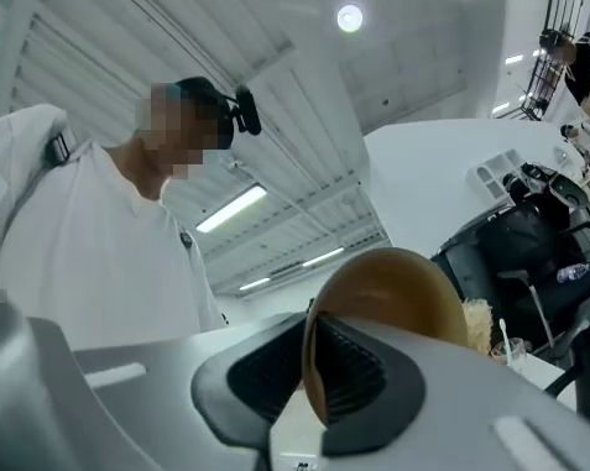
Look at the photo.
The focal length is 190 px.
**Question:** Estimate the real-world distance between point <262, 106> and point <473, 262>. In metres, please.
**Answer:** ~2.263 m

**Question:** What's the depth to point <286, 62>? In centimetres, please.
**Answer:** ~113.1 cm

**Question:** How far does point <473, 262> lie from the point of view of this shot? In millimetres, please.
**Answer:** ~1000 mm

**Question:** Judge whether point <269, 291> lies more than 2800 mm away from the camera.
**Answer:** yes

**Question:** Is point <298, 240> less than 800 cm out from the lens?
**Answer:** yes

